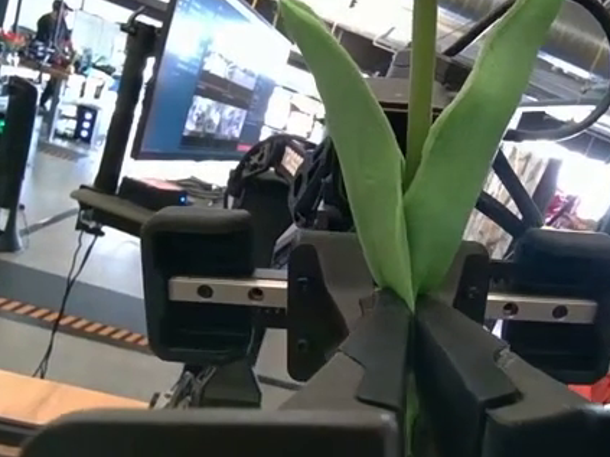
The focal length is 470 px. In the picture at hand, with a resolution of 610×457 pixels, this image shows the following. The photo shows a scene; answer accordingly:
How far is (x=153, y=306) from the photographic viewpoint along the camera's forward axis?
19.1 cm

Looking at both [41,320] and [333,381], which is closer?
[333,381]

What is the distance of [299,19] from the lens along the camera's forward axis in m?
0.105

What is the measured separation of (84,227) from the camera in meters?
1.170

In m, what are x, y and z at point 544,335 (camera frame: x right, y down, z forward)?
(0.099, 0.044, 0.181)

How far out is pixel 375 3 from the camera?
471.8cm

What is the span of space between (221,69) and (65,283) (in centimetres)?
201.5

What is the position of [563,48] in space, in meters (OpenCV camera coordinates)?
(2.357, -1.653, 4.026)

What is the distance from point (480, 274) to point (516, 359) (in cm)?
9.9

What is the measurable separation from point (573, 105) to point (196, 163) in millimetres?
4639

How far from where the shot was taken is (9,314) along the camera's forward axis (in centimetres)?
231.8

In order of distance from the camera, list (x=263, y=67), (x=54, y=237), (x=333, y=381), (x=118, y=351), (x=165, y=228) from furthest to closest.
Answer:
1. (x=54, y=237)
2. (x=118, y=351)
3. (x=263, y=67)
4. (x=165, y=228)
5. (x=333, y=381)

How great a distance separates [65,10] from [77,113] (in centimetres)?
94.4

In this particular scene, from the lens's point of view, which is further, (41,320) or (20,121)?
(20,121)

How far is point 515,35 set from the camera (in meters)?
0.100

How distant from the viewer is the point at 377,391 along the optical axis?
62 mm

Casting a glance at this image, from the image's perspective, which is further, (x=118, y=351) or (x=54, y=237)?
(x=54, y=237)

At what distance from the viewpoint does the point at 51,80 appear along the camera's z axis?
4.826 m

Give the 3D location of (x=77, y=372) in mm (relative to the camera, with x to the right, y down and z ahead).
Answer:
(-931, 598, 2038)

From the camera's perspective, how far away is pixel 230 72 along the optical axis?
126.6 cm

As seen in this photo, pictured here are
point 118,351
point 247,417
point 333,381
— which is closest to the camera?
point 247,417

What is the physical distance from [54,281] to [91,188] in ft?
6.064

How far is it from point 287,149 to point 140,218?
66.3 centimetres
